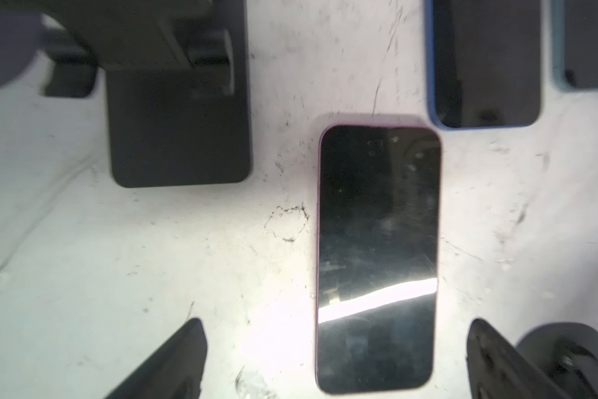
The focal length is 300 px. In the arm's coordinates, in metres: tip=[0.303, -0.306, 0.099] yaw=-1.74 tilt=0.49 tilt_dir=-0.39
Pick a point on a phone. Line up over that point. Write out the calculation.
Phone: at (380, 165)
Where the gripper would land: (319, 263)
Gap right in the picture: about 0.034 m
Gap up in the picture: about 0.051 m
Picture right, in the arm's axes = (cos(yaw), sin(yaw)) = (cos(-1.74), sin(-1.74)) = (-0.168, -0.986)
Picture up, in the arm's axes = (-sin(yaw), cos(yaw)) = (0.986, -0.168)
Move = gap right * picture right + gap up * picture up = 0.034 * (-0.168, -0.986) + 0.051 * (0.986, -0.168) = (0.045, -0.042) m
Goal = tip + move = (0.303, -0.306) + (0.045, -0.042) = (0.348, -0.348) m
Length of the move = sqrt(0.045^2 + (-0.042)^2) = 0.062 m
Lined up before moving (within 0.02 m)? 0.062 >= 0.02, so no
